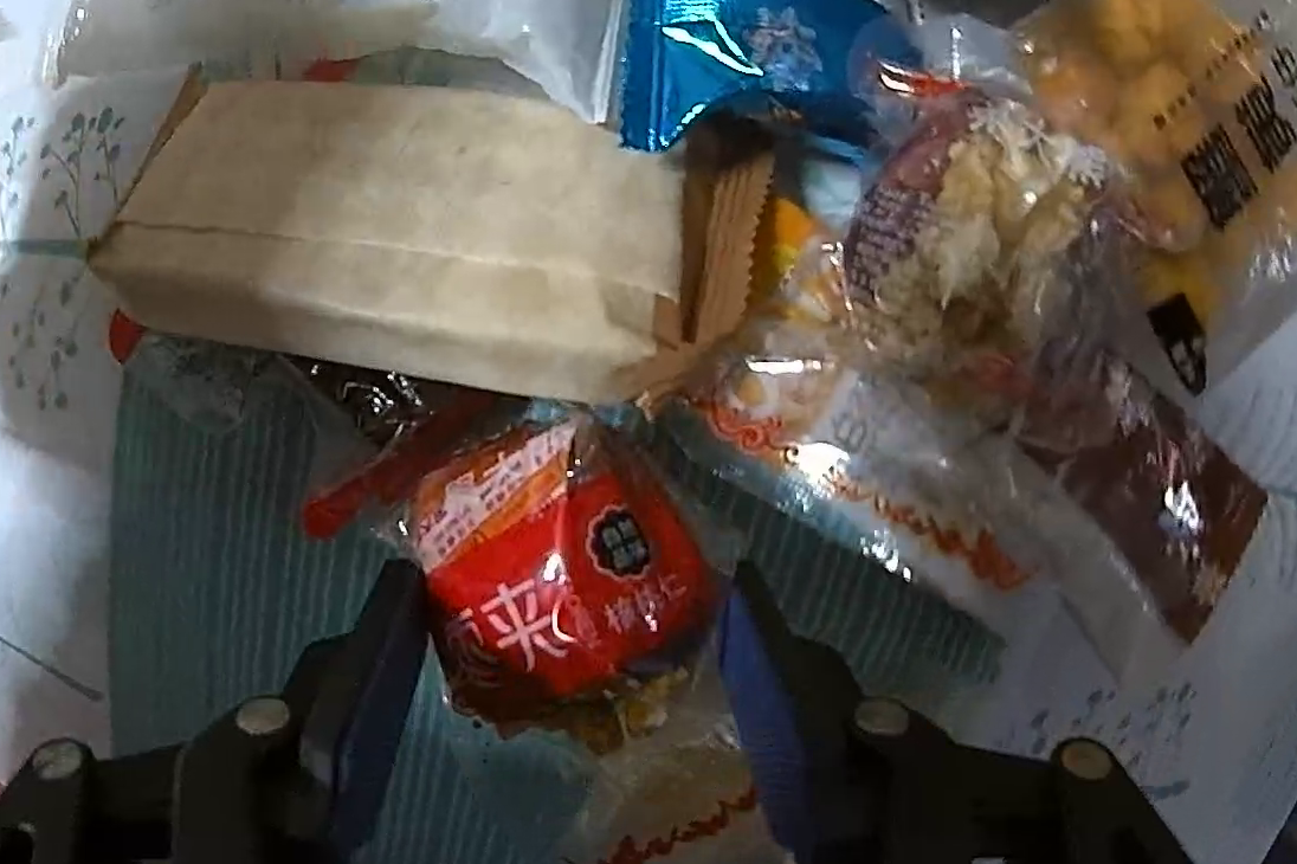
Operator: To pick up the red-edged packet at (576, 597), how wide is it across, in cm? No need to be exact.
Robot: 4cm.
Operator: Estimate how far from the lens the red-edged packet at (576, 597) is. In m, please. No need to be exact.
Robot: 0.10m.
